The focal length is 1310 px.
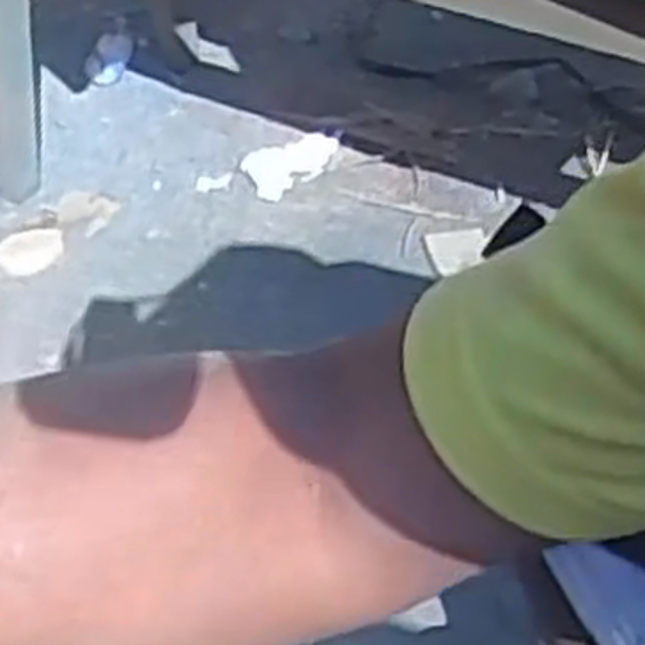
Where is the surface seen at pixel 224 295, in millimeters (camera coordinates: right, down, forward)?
(-93, -27, 1263)

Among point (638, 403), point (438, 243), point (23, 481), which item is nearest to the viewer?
point (638, 403)

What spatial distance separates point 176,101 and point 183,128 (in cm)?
5.3

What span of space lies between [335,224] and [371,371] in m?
0.933

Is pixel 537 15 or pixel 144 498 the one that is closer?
pixel 144 498

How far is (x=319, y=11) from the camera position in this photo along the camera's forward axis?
5.140 feet

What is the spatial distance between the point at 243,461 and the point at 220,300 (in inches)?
34.81

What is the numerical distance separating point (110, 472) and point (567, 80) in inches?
44.71

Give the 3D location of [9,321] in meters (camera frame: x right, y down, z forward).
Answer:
(-0.296, -0.003, 1.286)

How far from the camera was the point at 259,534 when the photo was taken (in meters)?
0.381

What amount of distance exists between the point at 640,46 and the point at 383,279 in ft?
1.590

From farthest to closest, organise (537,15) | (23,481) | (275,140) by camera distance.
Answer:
(275,140), (537,15), (23,481)

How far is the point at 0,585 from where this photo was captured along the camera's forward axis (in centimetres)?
35.6

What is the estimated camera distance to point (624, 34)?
838 mm

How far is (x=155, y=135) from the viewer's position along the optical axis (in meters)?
1.448

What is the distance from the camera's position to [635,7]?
0.807 meters

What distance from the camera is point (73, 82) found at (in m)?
1.550

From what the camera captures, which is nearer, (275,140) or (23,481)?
(23,481)

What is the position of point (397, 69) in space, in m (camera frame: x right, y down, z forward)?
(0.086, -0.293, 1.500)

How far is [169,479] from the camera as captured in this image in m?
0.371

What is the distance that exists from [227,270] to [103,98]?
352 mm

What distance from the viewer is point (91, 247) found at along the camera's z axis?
1.319m

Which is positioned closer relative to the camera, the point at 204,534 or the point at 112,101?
the point at 204,534
